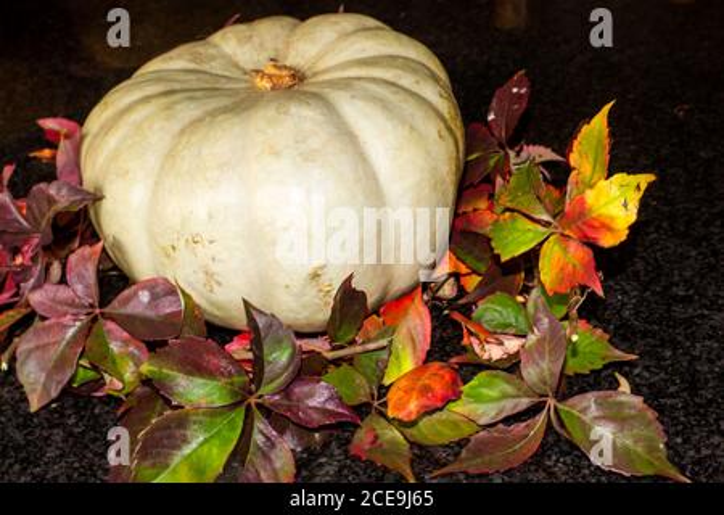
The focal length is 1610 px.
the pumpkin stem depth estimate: 1126 mm
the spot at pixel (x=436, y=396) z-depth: 1019 mm
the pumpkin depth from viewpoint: 1041 mm
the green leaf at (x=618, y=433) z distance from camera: 993 mm
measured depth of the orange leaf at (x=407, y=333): 1061 mm
